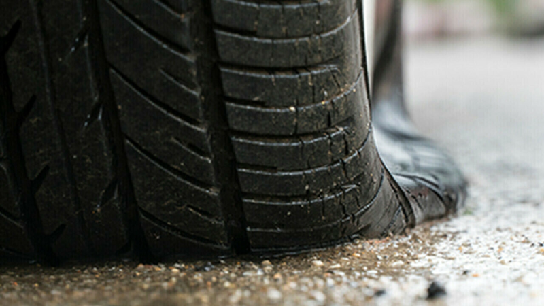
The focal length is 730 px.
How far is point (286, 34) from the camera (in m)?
0.273
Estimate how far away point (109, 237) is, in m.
0.294
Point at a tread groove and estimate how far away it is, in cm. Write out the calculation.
Pixel: (168, 167)
Endpoints: (124, 137), (210, 190)
Size in the image = sqrt((210 - 124)^2 + (190 - 137)^2) = 101 px
Real size ≈ 3.9 cm
Distance from the camera = focal length * real size / size in the image = 730 * 3.9 / 101 = 28.2 cm
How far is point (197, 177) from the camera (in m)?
0.282
